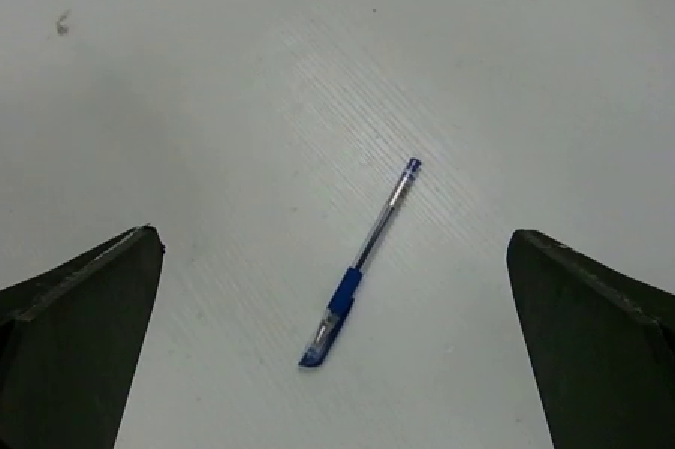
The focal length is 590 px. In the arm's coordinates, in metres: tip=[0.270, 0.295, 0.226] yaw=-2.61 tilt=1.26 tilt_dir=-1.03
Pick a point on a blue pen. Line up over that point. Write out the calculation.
Blue pen: pixel (343, 297)
Where the gripper would land: (349, 340)
Offset right in the image ≈ -0.003 m
Offset up in the image ≈ 0.024 m
Image right, in the arm's axes = (cos(yaw), sin(yaw)) = (cos(-2.61), sin(-2.61)) = (-0.862, -0.507)
Image up, in the arm's axes = (-sin(yaw), cos(yaw)) = (0.507, -0.862)
Move = offset right × image right + offset up × image up = -0.003 × (-0.862, -0.507) + 0.024 × (0.507, -0.862) = (0.015, -0.019) m
Target = tip + move = (0.270, 0.295) + (0.015, -0.019) = (0.285, 0.276) m
Length of the move = √(0.015² + (-0.019)²) = 0.024 m
Lined up already (within 0.02 m)? 0.024 ≥ 0.02, so no
